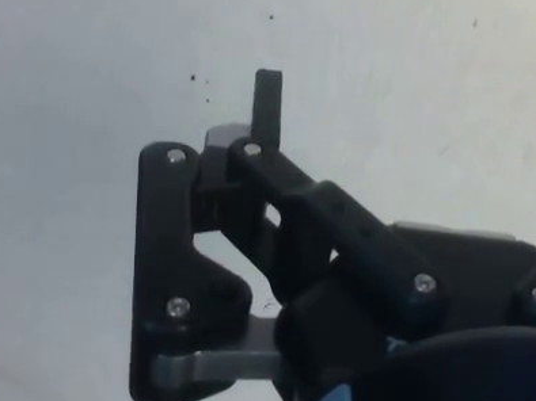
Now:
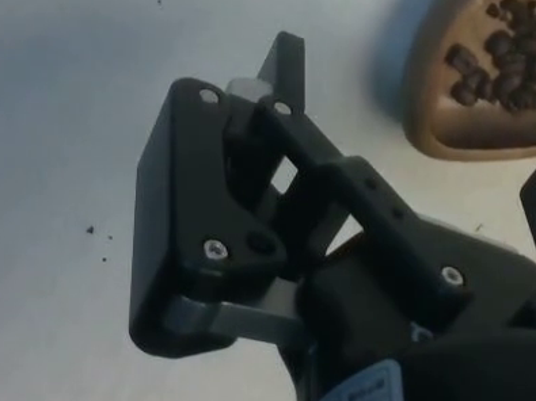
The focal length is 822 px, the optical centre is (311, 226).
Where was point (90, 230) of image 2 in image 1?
[191, 77]
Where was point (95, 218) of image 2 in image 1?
[192, 67]
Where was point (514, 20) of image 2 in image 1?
out of view
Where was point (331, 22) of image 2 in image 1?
out of view
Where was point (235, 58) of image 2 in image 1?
out of view
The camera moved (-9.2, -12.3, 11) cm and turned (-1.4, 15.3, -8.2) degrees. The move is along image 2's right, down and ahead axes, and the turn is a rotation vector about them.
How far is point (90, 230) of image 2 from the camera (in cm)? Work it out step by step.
Same point in image 1: (191, 77)
Lens distortion: small
Without the rotation = (191, 77) rotated by (1.4, -15.3, 8.2) degrees = (-22, 10)
Parallax in y = 10 − 230 = -220 px
Pixels from centre = 10 − 226 = -216 px
Depth = (focal length × move down − pixels from centre × move ahead) / parallax = (822 × (-12.3) − (-216) × 11) / (-220) = (-10110.6 − (-2376)) / (-220) = -7734.6 / (-220) = 35.2 cm
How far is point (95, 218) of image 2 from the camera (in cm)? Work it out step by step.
Same point in image 1: (192, 67)
Lens distortion: small
Without the rotation = (192, 67) rotated by (1.4, -15.3, 8.2) degrees = (-19, 0)
Parallax in y = 0 − 218 = -218 px
Pixels from centre = 0 − 226 = -226 px
Depth = (focal length × move down − pixels from centre × move ahead) / parallax = (822 × (-12.3) − (-226) × 11) / (-218) = (-10110.6 − (-2486)) / (-218) = -7624.6 / (-218) = 35.0 cm
